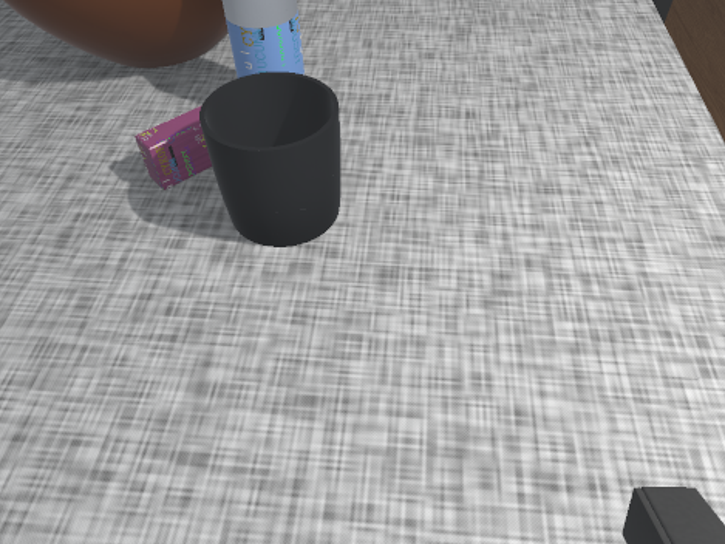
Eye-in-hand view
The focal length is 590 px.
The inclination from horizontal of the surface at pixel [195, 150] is 90°.
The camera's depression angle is 49°.
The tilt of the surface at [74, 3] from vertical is 17°.
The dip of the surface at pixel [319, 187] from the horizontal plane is 88°.
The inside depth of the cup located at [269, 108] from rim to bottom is 6.6 centimetres.
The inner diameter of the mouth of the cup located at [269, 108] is 6.6 centimetres.
